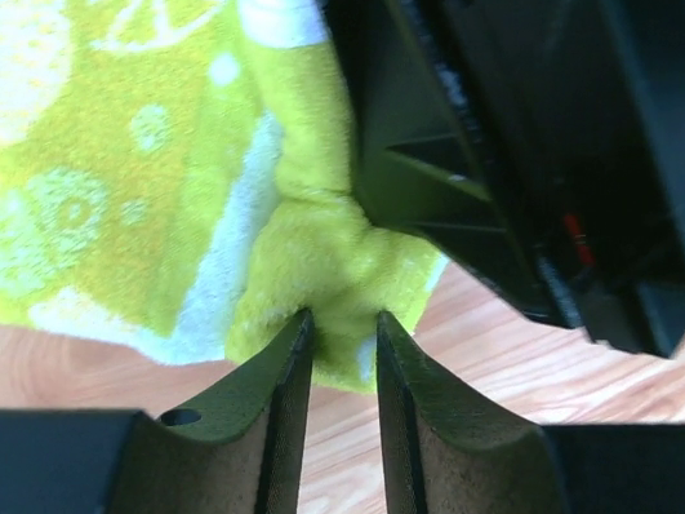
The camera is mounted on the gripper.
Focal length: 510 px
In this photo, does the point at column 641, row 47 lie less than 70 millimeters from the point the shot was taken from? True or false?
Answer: True
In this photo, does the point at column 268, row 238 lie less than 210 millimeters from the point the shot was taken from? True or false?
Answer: True
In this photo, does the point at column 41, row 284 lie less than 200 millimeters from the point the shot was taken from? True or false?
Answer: True
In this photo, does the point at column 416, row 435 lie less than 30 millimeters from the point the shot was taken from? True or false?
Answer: False
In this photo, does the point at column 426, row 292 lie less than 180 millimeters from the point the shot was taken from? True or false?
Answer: True
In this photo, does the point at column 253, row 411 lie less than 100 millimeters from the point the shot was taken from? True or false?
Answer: True
